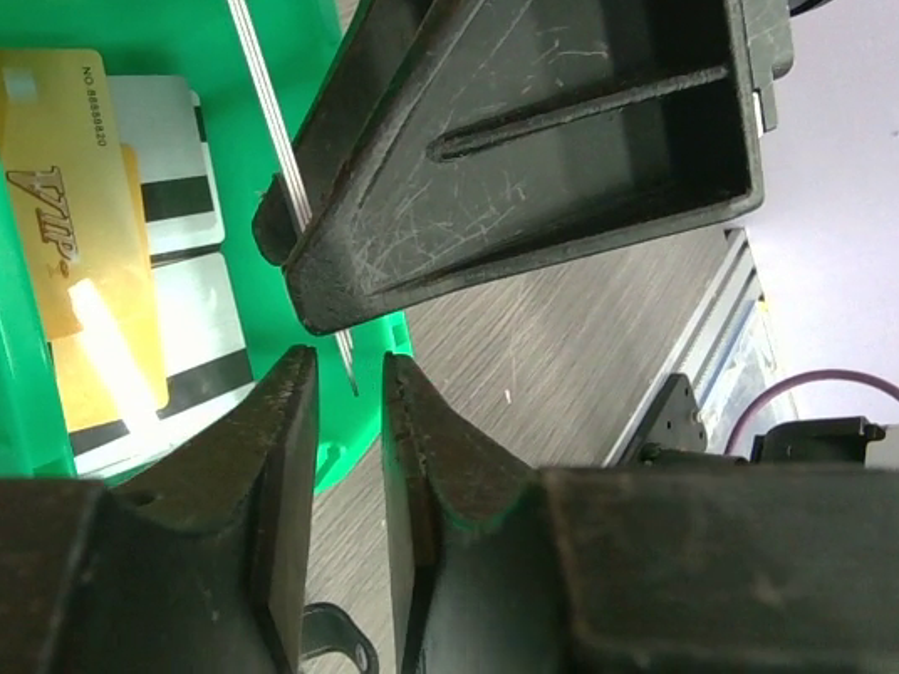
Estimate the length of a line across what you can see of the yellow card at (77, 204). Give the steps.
True span ≈ 11.2 cm
Endpoints: (37, 50), (131, 410)
Span in the image = √((131 - 37)² + (410 - 50)²) = 372 px
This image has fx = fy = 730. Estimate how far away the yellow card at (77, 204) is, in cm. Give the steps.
Distance = focal length · true span / span in the image = 730 · 11.2 / 372 = 22.0 cm
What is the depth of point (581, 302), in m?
0.46
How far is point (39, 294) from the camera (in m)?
0.21
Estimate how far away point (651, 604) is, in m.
0.03
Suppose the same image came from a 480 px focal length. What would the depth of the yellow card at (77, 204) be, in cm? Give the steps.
Distance = focal length · true span / span in the image = 480 · 11.2 / 372 = 14.5 cm
